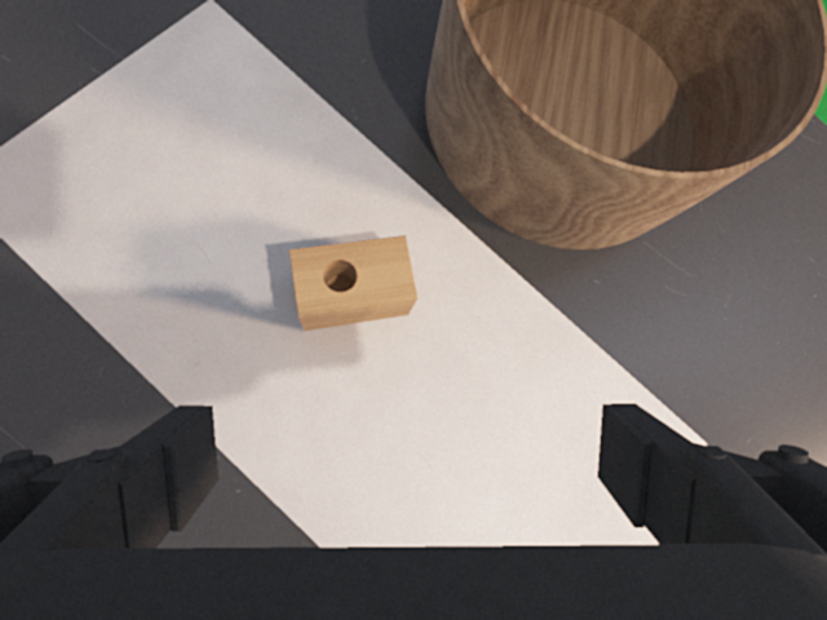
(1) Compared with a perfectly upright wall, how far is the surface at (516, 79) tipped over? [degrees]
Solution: 90 degrees.
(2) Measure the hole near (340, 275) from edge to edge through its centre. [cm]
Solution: 1.8 cm.
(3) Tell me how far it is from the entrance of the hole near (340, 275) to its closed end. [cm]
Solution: 2.8 cm.
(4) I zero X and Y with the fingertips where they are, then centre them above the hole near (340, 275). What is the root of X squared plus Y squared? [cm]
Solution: 8.5 cm.
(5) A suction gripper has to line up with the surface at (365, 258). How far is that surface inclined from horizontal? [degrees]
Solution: 0 degrees.
